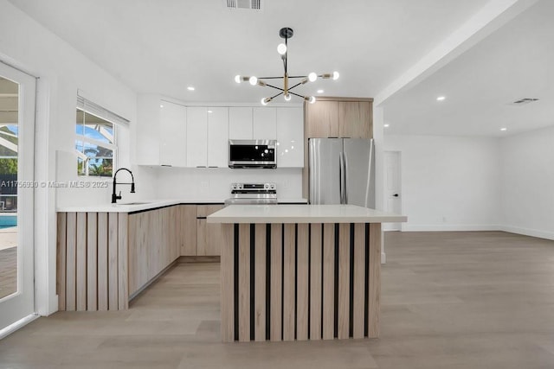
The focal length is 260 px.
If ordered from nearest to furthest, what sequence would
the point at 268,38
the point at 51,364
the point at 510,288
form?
the point at 51,364 → the point at 268,38 → the point at 510,288

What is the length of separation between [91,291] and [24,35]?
215cm

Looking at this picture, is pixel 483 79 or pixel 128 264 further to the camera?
pixel 483 79

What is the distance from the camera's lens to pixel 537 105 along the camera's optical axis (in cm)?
427

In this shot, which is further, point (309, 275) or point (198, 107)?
point (198, 107)

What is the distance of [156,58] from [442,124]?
18.3 ft

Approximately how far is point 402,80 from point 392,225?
4458 mm

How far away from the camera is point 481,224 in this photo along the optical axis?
6.68m

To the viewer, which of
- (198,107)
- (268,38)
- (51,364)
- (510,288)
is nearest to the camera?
(51,364)

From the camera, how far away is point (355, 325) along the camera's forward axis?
1895 mm

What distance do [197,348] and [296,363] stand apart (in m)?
0.68

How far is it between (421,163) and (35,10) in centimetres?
720

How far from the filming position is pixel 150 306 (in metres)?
2.41

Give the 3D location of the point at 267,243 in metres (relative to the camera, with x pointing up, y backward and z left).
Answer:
(-0.42, -1.85, 0.07)

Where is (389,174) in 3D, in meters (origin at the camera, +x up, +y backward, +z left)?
(0.25, -6.68, -2.92)

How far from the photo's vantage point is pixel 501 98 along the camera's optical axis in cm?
388

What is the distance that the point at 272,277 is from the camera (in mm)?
1855

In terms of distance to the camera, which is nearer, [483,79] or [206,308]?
[206,308]

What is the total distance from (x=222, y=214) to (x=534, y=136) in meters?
7.76

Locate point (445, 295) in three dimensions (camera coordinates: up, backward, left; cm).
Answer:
(-114, -267, -174)

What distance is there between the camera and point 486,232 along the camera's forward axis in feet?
20.9

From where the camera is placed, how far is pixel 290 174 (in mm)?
4340

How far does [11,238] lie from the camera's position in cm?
204
